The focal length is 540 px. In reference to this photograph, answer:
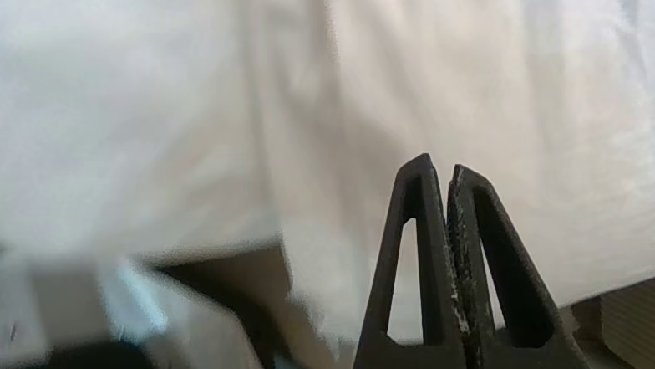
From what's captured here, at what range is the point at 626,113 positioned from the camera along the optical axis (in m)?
0.17

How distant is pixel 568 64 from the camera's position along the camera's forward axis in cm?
16.2

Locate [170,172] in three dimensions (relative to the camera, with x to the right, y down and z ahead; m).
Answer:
(-0.046, -0.003, 0.167)

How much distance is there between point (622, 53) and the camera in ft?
0.52

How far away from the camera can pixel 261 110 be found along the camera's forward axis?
15.8 cm

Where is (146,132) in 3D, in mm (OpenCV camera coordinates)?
(-49, -14, 156)

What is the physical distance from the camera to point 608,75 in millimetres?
161

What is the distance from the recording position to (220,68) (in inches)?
5.87

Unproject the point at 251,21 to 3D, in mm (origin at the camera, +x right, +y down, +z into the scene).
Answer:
(-19, -42, 145)

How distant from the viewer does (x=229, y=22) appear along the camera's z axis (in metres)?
0.14

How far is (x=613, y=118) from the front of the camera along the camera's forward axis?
0.551 feet

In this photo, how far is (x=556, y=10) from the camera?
0.16 metres
